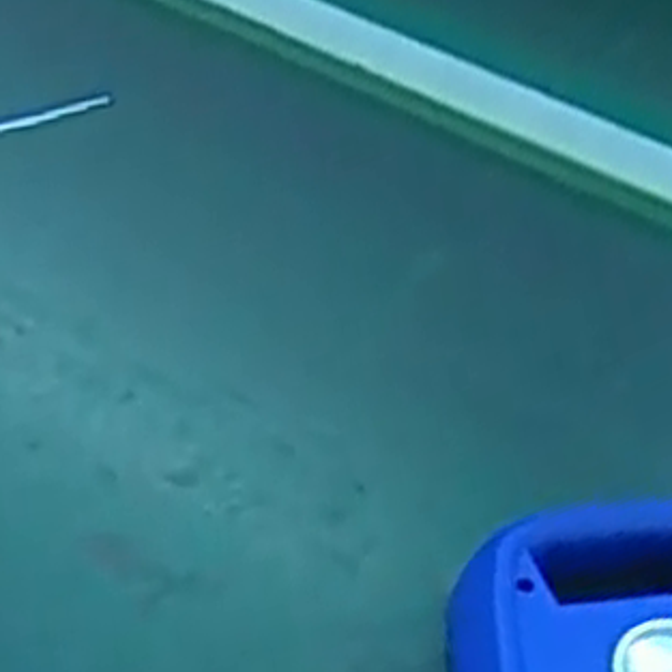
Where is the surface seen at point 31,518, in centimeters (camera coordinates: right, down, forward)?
(-12.8, 7.7, 65.5)

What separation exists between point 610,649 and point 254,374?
22.4 cm

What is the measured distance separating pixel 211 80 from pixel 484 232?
0.598 ft

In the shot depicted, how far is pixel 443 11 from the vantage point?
1.123m

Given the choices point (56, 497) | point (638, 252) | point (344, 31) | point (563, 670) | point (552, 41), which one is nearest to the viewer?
point (563, 670)

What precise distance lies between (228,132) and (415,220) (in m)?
0.113

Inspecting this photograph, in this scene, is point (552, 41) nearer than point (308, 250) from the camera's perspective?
No

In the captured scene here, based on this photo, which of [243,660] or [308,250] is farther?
[308,250]

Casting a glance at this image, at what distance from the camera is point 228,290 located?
75.1 centimetres

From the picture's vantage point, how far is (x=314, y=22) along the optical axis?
0.927m

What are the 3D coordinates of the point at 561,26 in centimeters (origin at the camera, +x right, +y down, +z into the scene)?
(16.5, -22.6, 113.2)

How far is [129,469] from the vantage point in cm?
67.4

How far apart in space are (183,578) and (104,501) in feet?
0.158

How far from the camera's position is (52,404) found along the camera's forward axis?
0.695 metres

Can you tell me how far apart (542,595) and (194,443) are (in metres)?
0.179

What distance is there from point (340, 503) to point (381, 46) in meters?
0.306

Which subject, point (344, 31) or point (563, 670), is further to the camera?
point (344, 31)

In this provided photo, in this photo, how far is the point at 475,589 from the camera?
1.994 feet

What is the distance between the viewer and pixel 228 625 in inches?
24.85

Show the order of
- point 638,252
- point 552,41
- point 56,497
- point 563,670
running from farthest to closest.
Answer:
point 552,41 > point 638,252 > point 56,497 > point 563,670

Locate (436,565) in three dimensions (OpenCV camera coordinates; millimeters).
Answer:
(43, 97, 660)

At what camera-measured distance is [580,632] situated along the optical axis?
1.919ft

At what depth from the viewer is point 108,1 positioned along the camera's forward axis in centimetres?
97.1
